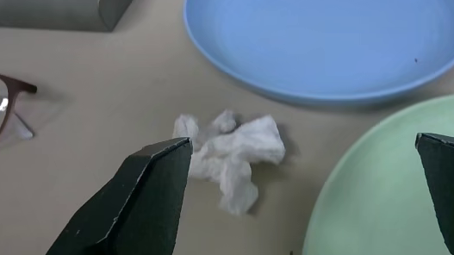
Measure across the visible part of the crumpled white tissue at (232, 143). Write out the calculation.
Actual span: about 4.1 cm
Edge pixels: (198, 179), (255, 119)
Span in pixels = sqrt((255 - 198)^2 + (179 - 119)^2) = 83 px
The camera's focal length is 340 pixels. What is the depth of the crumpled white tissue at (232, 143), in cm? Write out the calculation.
Depth = focal length * actual span / span in pixels = 340 * 4.1 / 83 = 16.8 cm
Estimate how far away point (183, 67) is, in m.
0.222
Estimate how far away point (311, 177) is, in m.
0.168
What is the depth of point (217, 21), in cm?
23.7
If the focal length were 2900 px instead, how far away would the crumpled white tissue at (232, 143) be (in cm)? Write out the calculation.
Depth = focal length * actual span / span in pixels = 2900 * 4.1 / 83 = 143.3 cm
